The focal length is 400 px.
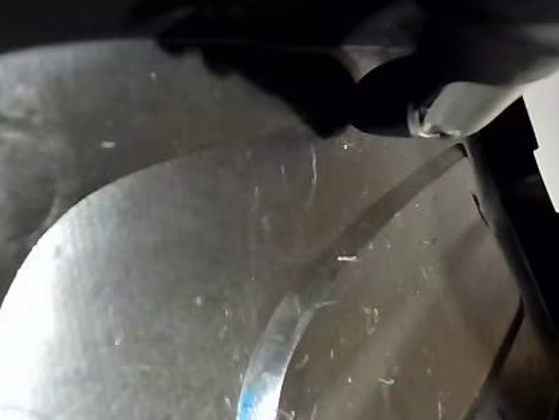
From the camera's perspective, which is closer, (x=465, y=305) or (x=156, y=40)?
(x=156, y=40)

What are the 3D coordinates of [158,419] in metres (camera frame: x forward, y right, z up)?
(0.105, -0.031, -0.054)

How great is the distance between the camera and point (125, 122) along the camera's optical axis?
9.8cm

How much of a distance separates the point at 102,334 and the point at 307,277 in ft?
0.222

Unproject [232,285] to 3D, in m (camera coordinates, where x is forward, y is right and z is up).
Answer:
(0.120, -0.014, -0.022)

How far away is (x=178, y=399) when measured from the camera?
109mm

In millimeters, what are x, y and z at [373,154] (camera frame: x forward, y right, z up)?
(153, 34, 21)

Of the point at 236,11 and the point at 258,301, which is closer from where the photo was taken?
the point at 236,11

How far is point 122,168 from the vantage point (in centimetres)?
9.9

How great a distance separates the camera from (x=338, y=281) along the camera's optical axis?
15.0 cm

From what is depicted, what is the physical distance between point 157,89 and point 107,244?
0.138ft

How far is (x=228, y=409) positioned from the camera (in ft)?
0.386

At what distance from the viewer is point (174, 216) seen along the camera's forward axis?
109 millimetres

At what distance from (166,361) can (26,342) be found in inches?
1.37

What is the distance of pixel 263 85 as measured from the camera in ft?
0.392

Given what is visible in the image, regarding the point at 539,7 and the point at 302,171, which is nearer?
the point at 539,7

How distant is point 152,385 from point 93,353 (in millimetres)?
18

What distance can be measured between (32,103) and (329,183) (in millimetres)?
93

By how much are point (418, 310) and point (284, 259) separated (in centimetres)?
7.7

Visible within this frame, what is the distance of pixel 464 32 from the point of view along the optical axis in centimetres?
8.6

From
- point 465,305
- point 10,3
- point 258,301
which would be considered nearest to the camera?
point 10,3

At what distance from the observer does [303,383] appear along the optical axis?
0.439ft

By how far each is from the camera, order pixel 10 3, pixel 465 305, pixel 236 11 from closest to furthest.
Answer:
pixel 10 3 → pixel 236 11 → pixel 465 305
